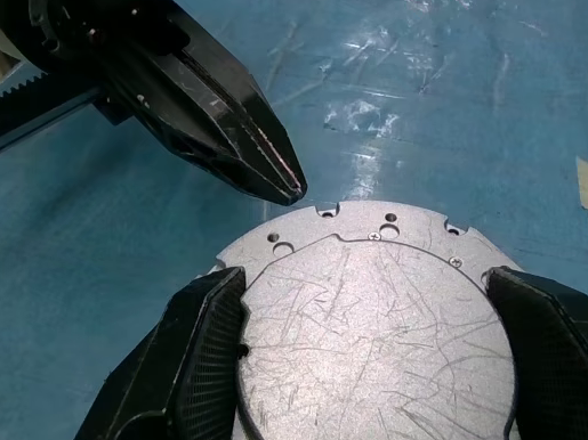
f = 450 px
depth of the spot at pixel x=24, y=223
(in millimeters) approx. 168 mm
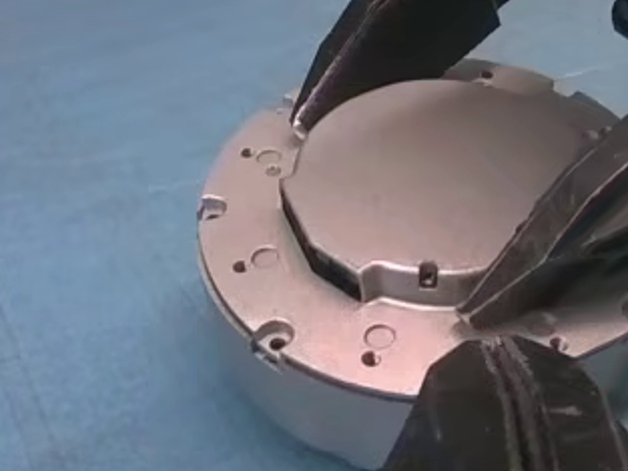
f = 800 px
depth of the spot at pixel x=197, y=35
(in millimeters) approx. 338 mm
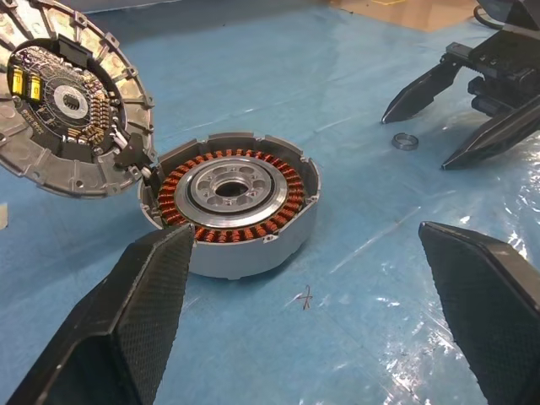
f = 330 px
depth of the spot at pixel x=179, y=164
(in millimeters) approx. 197 mm
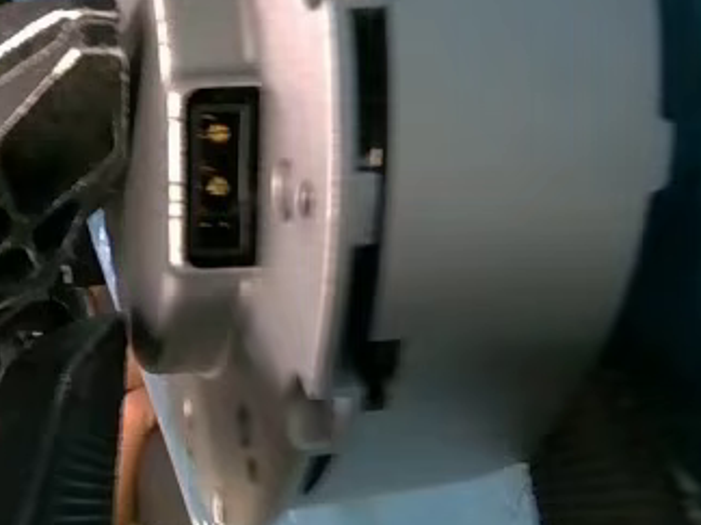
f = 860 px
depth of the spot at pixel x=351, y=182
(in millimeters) approx. 65 mm
